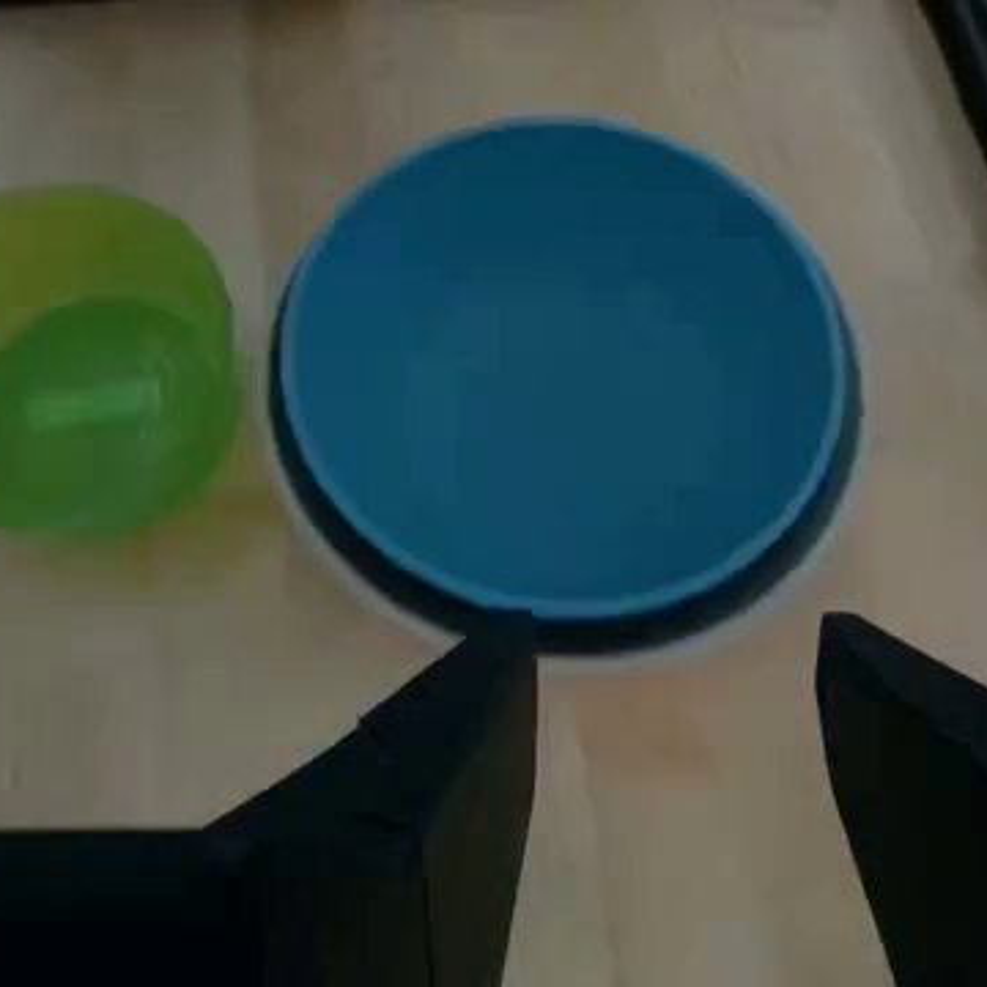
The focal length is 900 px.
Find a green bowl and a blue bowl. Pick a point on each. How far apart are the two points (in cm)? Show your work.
Green bowl: pixel (31, 366), depth ≈ 31.8 cm
Blue bowl: pixel (566, 379), depth ≈ 27.4 cm
Gap across the image ≈ 19.3 cm
Depth gap = 31.8 - 27.4 = 4.4 cm
Total distance = √(gap across the image² + depth gap²) = √(19.3² + 4.4²) = 19.8 cm
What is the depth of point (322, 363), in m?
0.245
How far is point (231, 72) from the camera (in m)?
0.371
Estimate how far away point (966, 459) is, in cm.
33.6
